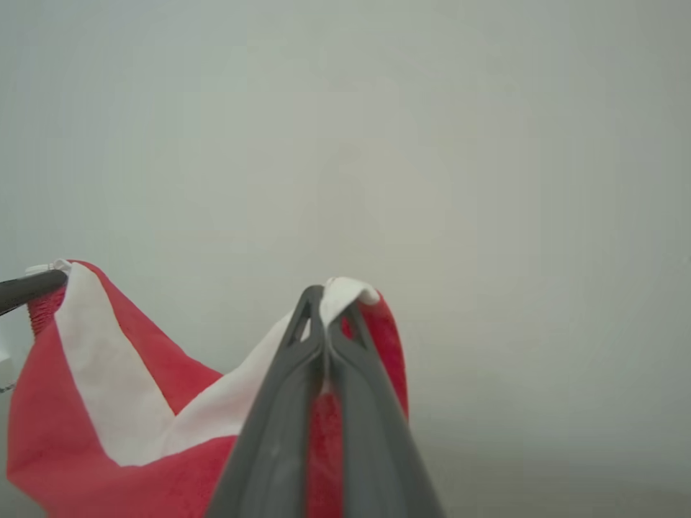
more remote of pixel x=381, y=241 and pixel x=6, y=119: pixel x=6, y=119
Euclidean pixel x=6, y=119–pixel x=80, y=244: 31.9 cm
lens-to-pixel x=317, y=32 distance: 48.9 cm
